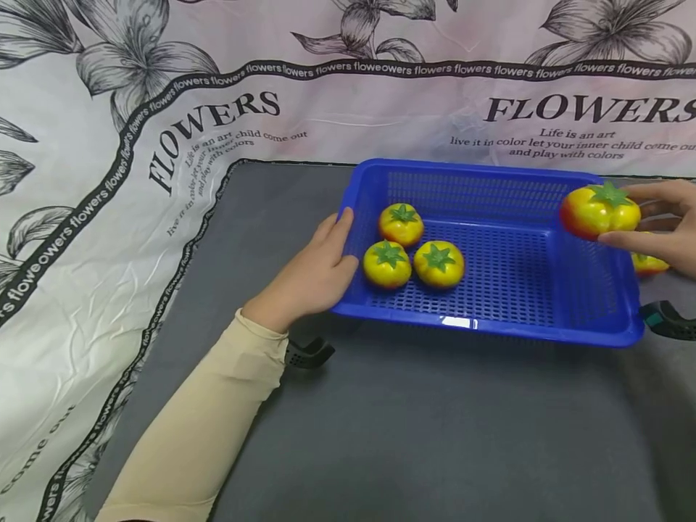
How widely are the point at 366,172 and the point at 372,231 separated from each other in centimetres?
9.4

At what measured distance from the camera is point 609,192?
1.156 feet

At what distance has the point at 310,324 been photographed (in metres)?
0.499

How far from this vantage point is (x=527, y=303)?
47.2cm

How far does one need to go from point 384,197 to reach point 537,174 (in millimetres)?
236

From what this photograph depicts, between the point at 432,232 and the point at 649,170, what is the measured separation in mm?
388

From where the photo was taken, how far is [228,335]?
369 mm

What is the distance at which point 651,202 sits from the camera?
14.22 inches

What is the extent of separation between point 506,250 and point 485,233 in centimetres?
4.4

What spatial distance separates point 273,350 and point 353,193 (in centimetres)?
24.5

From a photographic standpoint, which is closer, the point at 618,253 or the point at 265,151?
the point at 618,253

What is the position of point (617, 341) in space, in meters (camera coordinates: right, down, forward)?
(0.277, 0.092, 0.340)

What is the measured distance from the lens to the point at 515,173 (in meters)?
0.523

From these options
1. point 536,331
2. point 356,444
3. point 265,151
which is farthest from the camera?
point 265,151

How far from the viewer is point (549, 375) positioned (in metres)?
0.423

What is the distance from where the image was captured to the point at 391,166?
1.719 ft

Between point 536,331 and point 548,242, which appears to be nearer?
point 536,331

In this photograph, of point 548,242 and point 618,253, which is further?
point 548,242

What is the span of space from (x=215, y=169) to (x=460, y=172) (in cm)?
42.0

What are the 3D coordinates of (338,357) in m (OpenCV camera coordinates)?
(-0.011, 0.141, 0.469)

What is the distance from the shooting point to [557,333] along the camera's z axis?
353 millimetres

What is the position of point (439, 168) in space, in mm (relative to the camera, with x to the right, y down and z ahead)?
(145, -161, 544)

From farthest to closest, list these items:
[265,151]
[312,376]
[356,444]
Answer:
1. [265,151]
2. [312,376]
3. [356,444]
